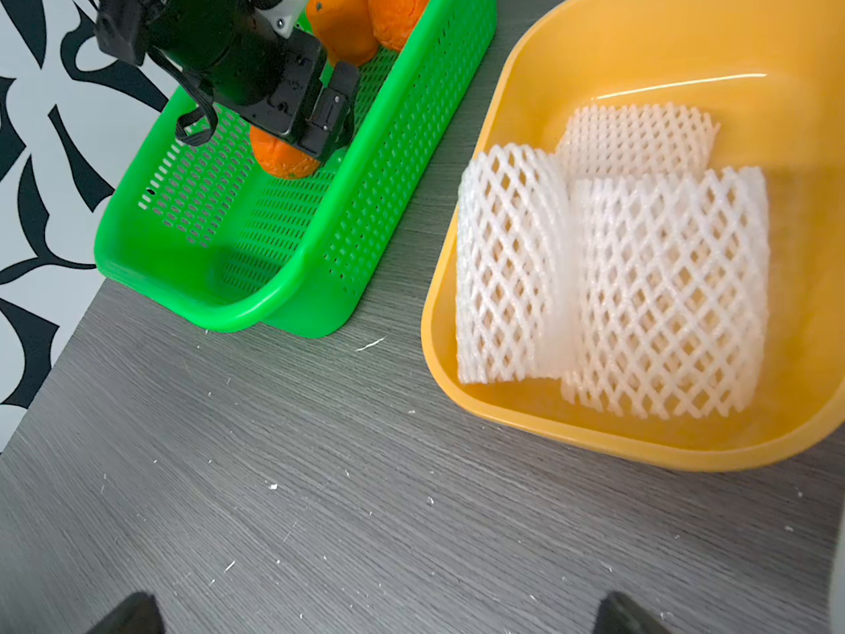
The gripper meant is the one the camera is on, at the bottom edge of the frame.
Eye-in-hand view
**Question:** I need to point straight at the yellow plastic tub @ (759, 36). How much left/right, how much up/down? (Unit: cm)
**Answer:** right by 19.9, up by 12.2

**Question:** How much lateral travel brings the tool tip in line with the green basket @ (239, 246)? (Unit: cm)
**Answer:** left by 14.5

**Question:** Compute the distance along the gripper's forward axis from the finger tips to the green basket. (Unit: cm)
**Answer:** 37.7

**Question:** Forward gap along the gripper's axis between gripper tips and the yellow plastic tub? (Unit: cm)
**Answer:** 22.6

